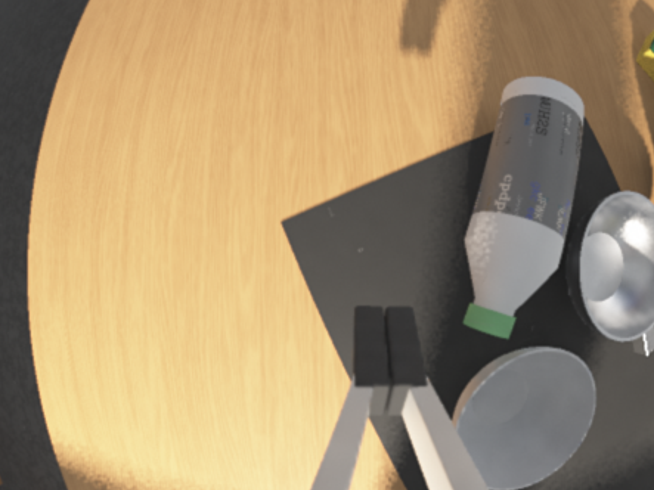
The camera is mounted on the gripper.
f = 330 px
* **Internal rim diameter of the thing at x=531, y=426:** 10 centimeters
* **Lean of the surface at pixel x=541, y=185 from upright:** 80°
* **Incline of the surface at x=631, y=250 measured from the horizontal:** 39°
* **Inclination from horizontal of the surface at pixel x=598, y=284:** 0°
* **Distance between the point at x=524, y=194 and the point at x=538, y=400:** 15 centimeters
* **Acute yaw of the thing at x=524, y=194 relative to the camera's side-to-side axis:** 69°
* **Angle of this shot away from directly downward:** 7°
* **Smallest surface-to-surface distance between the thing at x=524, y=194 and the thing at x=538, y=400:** 1 centimeter
